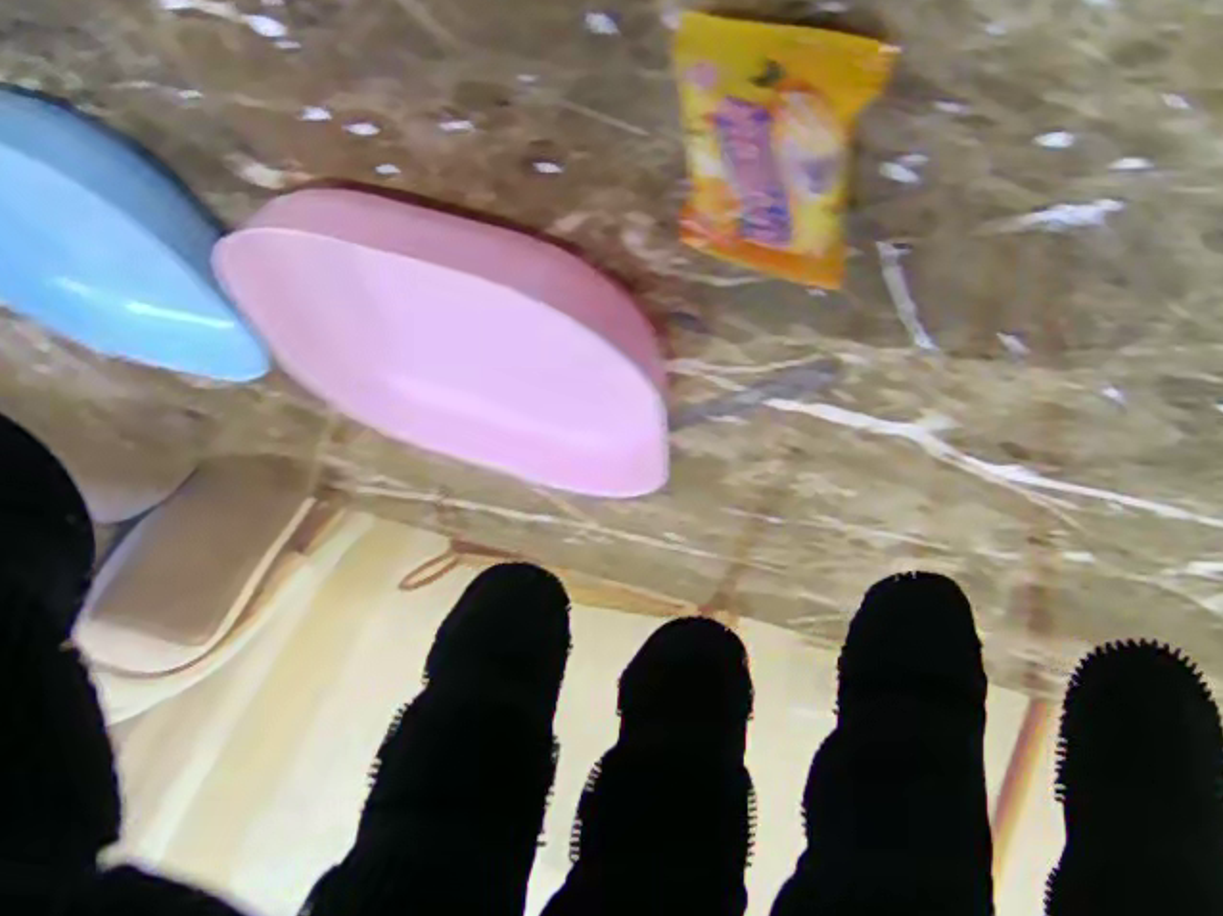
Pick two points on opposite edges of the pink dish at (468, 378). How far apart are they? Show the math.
True size ≈ 13.1 cm
Edges: (213, 261), (662, 399)
Apparent size = √((662 - 213)² + (399 - 261)²) = 470 px
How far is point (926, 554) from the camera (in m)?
0.39
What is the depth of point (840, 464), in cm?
34.0
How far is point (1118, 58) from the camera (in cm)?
16.1
